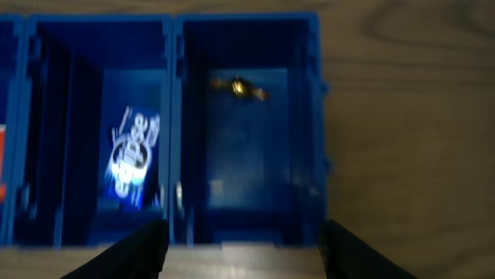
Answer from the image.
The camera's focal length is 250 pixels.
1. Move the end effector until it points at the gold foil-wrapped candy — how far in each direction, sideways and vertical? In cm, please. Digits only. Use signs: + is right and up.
(-1.2, +0.4)
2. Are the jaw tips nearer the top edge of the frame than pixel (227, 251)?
yes
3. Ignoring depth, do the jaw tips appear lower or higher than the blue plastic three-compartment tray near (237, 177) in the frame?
lower
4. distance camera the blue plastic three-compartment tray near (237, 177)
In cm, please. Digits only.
24.1
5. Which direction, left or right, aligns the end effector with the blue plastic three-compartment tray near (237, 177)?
left
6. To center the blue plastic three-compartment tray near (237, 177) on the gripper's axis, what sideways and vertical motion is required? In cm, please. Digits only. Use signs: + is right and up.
(-1.1, -7.0)
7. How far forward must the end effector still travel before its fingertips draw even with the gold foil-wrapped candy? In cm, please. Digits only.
17.1
